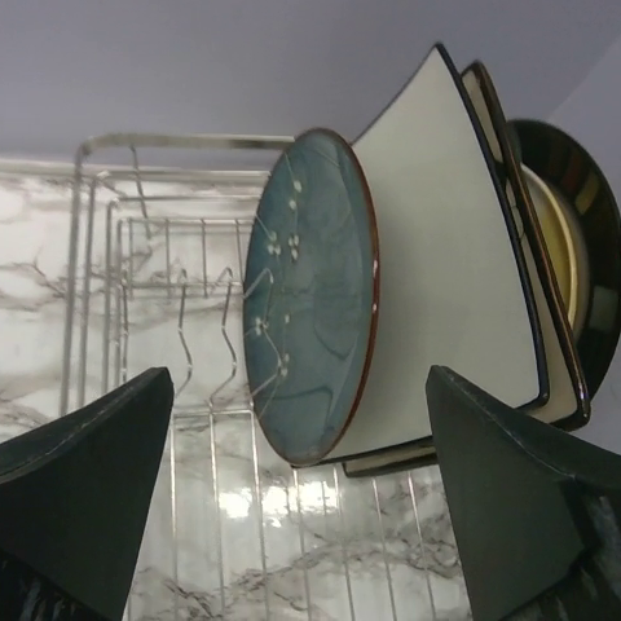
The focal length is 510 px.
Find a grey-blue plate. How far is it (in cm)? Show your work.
Location: (312, 283)
Edges: (311, 131), (311, 463)
Size in the image = 463 - 131 = 332 px
Actual size ≈ 20.0 cm
Depth = focal length × actual size / size in the image = 510 × 20.0 / 332 = 30.7 cm
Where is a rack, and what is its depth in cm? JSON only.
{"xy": [252, 537], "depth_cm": 38.1}
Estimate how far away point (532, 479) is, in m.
0.073
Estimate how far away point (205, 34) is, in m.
0.365
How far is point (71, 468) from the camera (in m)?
0.088
